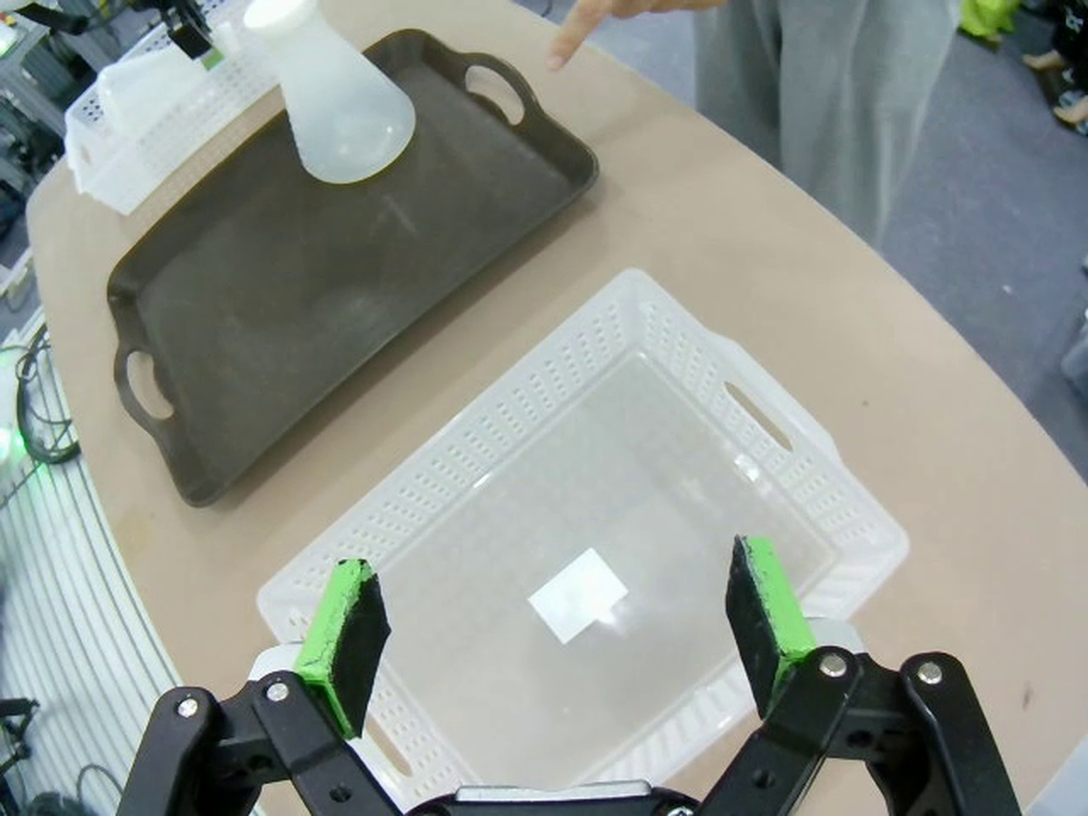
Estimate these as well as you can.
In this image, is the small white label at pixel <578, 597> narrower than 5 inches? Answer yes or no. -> Yes
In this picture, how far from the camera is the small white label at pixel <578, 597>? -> Estimated at 0.363 metres.
